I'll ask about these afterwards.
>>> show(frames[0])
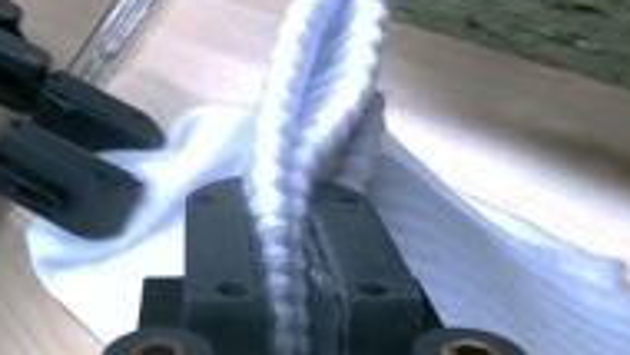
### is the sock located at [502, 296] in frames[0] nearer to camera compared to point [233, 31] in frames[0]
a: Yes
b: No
a: Yes

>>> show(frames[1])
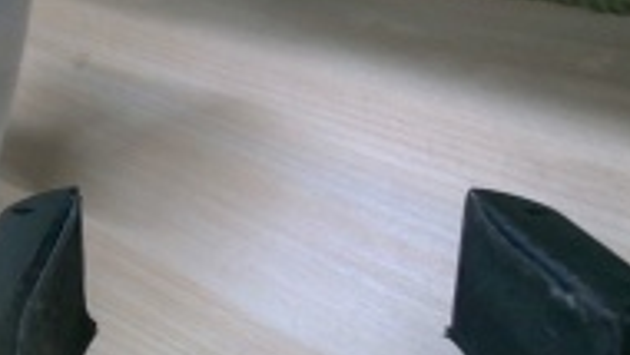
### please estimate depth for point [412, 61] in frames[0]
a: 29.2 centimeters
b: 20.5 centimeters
b: 20.5 centimeters

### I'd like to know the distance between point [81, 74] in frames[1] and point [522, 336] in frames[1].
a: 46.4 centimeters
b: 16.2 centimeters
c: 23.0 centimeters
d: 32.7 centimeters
b: 16.2 centimeters

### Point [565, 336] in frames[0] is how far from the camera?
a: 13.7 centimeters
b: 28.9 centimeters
a: 13.7 centimeters

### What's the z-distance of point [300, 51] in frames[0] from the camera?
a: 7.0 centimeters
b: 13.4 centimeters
b: 13.4 centimeters

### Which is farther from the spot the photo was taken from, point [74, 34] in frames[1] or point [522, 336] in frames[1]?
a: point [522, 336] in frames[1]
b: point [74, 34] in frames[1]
b: point [74, 34] in frames[1]

